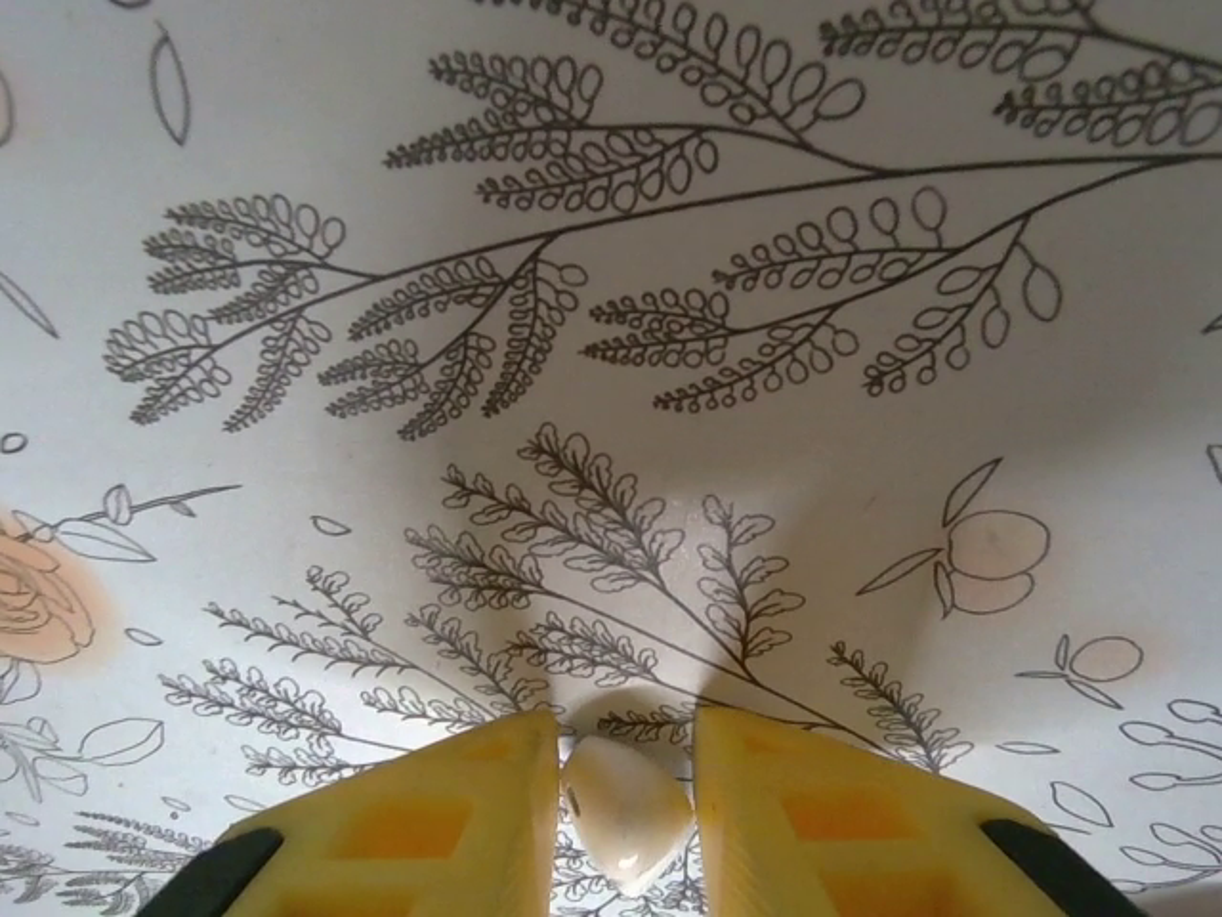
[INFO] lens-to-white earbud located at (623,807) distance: 8.9 centimeters
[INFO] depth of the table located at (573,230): 6.0 centimeters
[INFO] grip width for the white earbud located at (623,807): 1.7 centimeters
